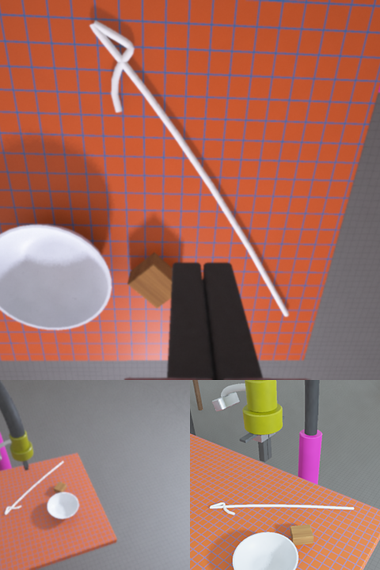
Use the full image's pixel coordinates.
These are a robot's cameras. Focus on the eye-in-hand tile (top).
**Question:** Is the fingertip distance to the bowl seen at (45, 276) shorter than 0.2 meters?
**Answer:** No

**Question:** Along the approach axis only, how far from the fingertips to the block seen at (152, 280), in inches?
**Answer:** Around 5.2 inches

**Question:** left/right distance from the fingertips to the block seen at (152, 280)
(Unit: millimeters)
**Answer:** 41 millimeters to the left

